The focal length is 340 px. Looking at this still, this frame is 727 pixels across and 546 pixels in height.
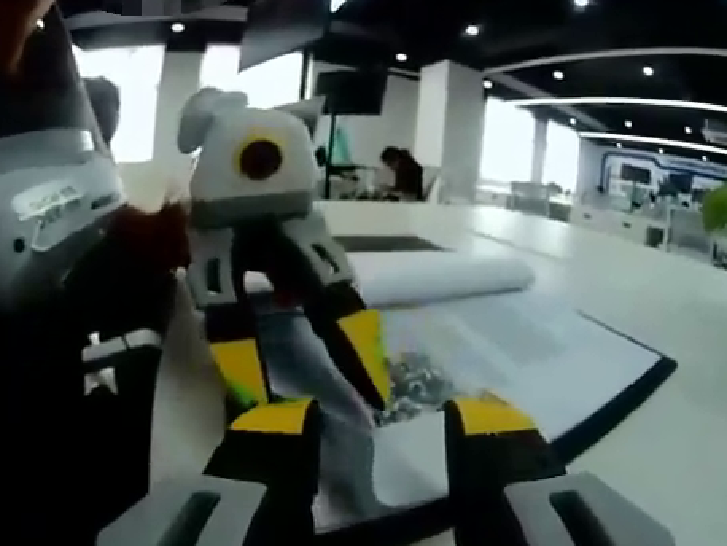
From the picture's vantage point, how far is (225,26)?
338.8 cm

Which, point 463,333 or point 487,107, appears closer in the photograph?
point 463,333

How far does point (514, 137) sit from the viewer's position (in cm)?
515.9

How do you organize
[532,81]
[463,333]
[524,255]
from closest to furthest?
[463,333]
[524,255]
[532,81]

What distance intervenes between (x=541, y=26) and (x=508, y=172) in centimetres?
282.3

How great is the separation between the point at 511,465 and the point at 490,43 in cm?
485.1

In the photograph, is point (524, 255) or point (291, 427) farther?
point (524, 255)

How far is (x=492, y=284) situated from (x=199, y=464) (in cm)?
31.5

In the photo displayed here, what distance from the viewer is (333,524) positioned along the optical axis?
0.100 meters

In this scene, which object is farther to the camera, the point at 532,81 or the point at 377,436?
the point at 532,81

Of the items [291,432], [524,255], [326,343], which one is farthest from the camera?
[524,255]

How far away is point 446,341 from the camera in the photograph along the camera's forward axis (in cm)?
24.4

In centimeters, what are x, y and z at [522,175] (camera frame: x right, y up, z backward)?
(282.6, 169.3, -534.8)

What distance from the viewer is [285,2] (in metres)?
0.960

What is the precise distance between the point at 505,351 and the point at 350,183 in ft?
7.862

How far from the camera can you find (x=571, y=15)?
7.415 feet

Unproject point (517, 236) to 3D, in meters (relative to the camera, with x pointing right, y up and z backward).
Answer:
(0.355, 0.080, -0.718)

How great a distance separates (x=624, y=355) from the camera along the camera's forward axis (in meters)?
0.212

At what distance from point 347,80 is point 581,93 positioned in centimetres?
468.5

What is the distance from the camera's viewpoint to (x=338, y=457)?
0.135 m

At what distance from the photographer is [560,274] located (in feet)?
1.416

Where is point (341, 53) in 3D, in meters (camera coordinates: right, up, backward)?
(-0.372, 3.224, -4.221)

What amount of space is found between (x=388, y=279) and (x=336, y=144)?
208.7 cm
